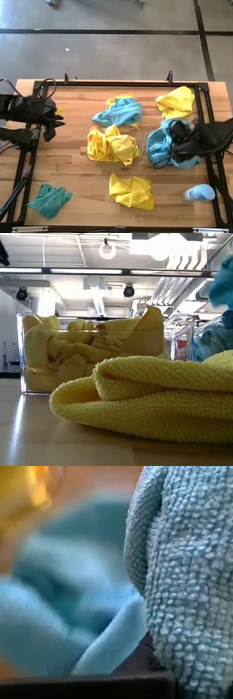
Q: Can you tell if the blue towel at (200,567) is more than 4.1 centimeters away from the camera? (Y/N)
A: Y
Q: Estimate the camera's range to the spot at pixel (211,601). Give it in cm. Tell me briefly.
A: Approximately 6.1 centimeters.
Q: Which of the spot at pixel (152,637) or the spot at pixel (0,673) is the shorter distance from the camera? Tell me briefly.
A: Should be the spot at pixel (152,637).
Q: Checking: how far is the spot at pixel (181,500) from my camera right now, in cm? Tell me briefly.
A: Estimated at 6.9 centimeters.
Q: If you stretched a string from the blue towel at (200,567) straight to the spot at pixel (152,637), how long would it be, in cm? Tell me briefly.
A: Roughly 2.1 centimeters.
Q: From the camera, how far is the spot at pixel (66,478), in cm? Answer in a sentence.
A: I'd say 31.6 centimeters.
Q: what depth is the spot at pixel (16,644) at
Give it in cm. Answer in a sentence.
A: Its depth is about 18.7 centimeters.
